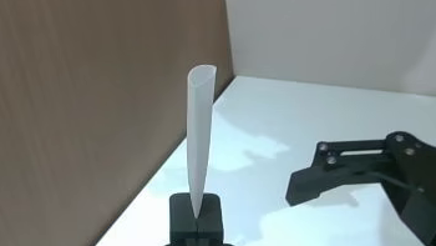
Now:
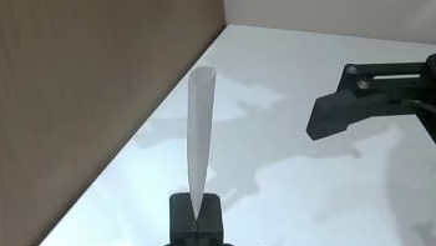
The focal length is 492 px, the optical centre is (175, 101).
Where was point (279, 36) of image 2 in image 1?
[284, 87]
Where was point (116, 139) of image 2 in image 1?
[131, 187]
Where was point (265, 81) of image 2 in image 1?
[270, 132]
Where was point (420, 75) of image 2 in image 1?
[382, 151]
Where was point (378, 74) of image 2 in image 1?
[345, 150]
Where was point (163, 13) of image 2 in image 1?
[175, 69]
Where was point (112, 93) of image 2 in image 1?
[128, 145]
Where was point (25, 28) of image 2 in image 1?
[52, 92]
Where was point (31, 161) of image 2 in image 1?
[55, 210]
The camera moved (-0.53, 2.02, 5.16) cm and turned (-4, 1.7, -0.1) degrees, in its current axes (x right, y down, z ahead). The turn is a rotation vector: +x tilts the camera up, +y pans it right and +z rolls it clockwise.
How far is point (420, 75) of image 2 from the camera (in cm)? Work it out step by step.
Same point in image 1: (382, 151)
Lens distortion: small
With the camera's turn undone = (382, 151) rotated by (4, -1.7, 0.1) degrees = (364, 116)
Shift in x = 364 - 420 = -56 px
Pixels from centre = 364 - 175 = 189 px
Depth = (focal length * move right - pixels from centre * move ahead) / shift = (492 * (-0.53) - 189 * 5.16) / (-56) = (-260.76 - 975.24) / (-56) = -1236 / (-56) = 22.1 cm
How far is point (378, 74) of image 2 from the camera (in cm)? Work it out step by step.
Same point in image 1: (345, 150)
Lens distortion: small
With the camera's turn undone = (345, 150) rotated by (4, -1.7, 0.1) degrees = (328, 115)
Shift in x = 328 - 378 = -50 px
Pixels from centre = 328 - 175 = 153 px
Depth = (focal length * move right - pixels from centre * move ahead) / shift = (492 * (-0.53) - 153 * 5.16) / (-50) = (-260.76 - 789.48) / (-50) = -1050.24 / (-50) = 21.0 cm
